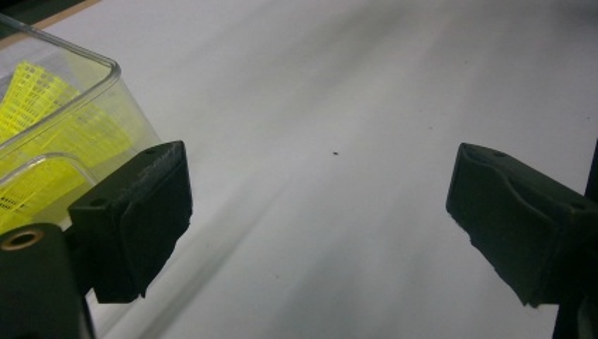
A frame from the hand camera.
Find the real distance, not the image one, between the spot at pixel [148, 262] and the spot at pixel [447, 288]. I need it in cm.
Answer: 11.2
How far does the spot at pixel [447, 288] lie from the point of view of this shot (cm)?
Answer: 12.4
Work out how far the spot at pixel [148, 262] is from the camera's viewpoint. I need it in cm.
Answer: 7.6
